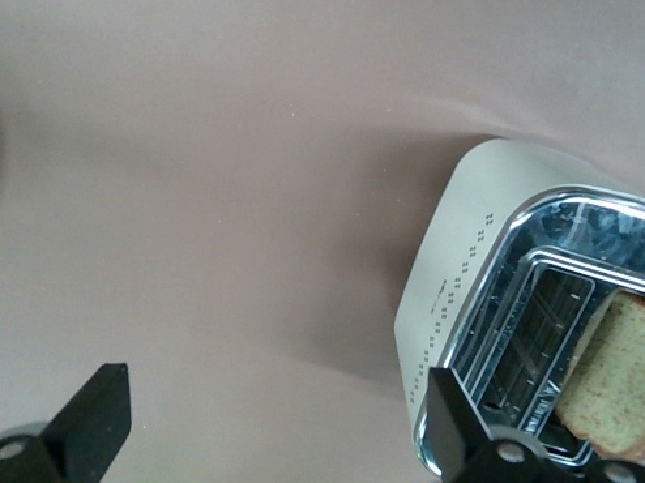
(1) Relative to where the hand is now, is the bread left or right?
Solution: Relative to the end effector, the bread falls on the right.
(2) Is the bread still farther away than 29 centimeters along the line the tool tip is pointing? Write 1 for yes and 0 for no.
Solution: 0
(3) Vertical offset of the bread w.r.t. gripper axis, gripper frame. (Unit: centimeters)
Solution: From the hand camera's perspective, the bread is offset from the gripper centerline by 7.9 centimeters down.
